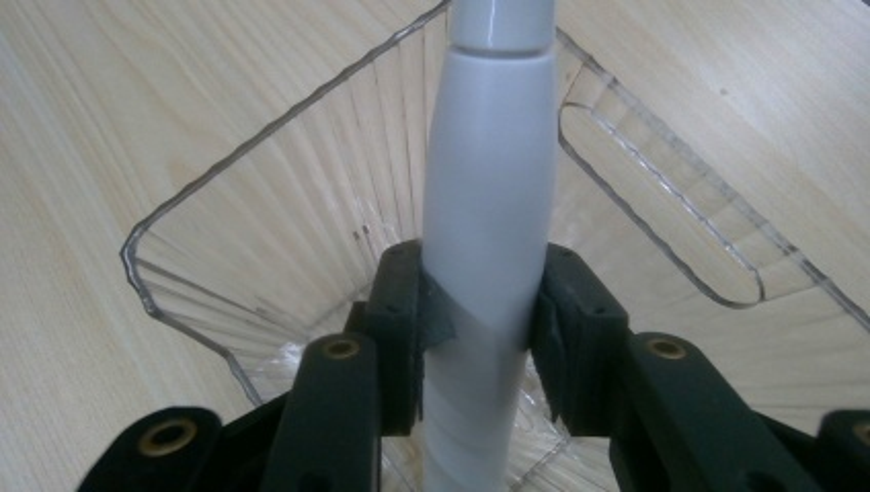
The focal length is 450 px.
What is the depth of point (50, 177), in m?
0.195
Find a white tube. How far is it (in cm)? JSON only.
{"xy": [491, 171], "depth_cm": 7.6}
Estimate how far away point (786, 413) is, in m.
0.178
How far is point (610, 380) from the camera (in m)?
0.073
